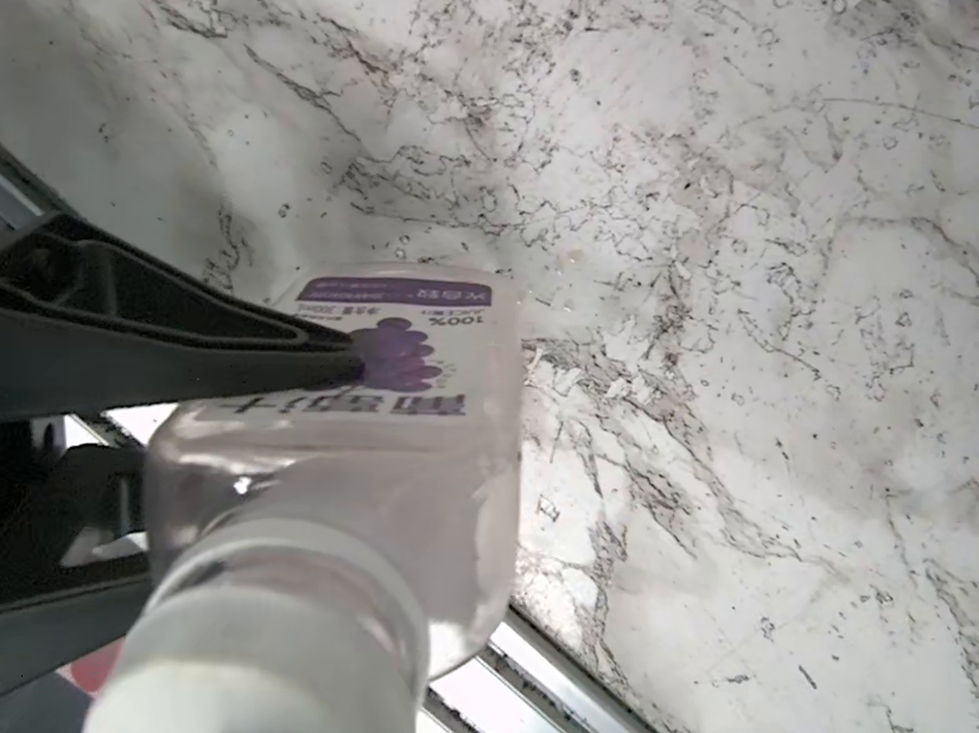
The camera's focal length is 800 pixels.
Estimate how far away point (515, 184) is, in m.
0.283
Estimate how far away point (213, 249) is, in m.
0.283
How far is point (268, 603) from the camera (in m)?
0.109
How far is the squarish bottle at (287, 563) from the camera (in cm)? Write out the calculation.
Actual span ≈ 7.6 cm
Opposite edges: (146, 531), (504, 612)
Apparent span = √((504 − 146)² + (612 − 531)²) = 367 px
Depth = focal length × actual span / apparent span = 800 × 7.6 / 367 = 16.6 cm
